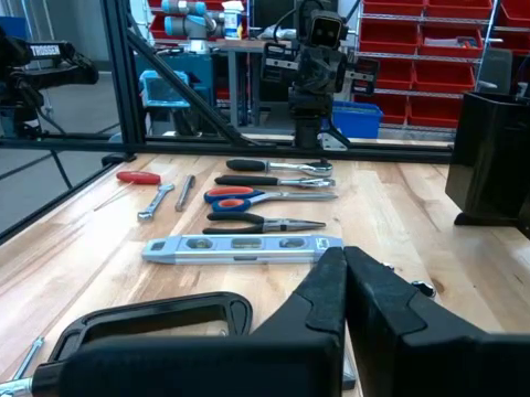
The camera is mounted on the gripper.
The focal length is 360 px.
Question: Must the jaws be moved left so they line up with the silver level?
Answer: yes

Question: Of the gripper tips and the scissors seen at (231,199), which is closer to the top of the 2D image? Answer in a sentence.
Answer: The scissors seen at (231,199) is closer to the top edge than the gripper tips.

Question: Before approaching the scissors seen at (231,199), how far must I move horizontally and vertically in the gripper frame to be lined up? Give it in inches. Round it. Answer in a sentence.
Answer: Shift 5 inches left and 5 inches down.

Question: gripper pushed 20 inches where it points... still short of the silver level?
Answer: no

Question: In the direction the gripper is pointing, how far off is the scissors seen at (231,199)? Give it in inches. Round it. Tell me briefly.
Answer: Close to 16 inches.

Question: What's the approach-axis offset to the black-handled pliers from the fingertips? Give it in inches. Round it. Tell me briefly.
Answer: Approximately 13 inches.

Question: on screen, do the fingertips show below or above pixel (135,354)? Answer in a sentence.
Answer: The fingertips appear above pixel (135,354) in the picture.

